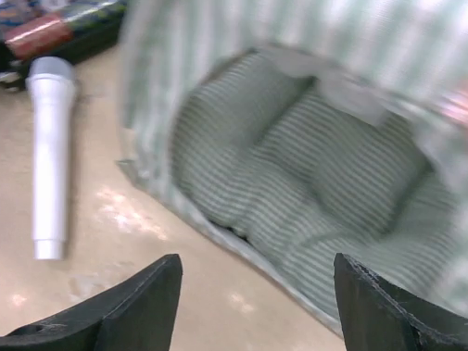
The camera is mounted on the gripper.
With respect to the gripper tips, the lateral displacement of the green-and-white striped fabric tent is 5.9 centimeters right.
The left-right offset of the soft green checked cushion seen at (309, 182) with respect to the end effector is 5.1 centimeters right.
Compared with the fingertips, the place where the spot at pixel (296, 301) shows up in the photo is lower.
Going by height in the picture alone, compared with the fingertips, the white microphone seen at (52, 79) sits higher.
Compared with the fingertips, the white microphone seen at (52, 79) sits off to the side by 22.9 centimeters left.
